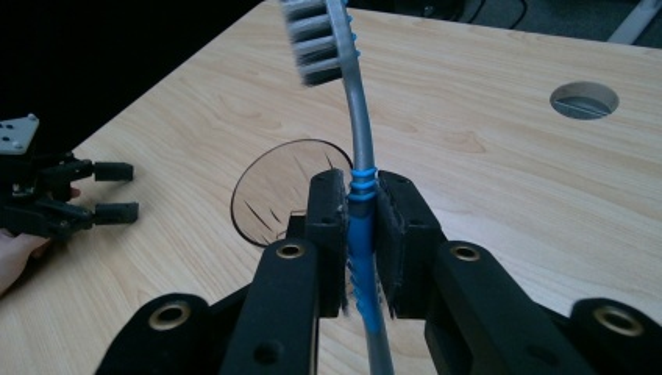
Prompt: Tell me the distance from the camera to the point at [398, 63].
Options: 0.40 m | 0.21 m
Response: 0.40 m

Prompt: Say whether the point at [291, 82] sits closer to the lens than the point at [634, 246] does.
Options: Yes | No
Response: No

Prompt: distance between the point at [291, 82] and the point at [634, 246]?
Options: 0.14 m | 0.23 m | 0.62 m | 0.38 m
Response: 0.38 m

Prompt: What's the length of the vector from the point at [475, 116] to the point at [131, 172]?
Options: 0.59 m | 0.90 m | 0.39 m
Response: 0.39 m

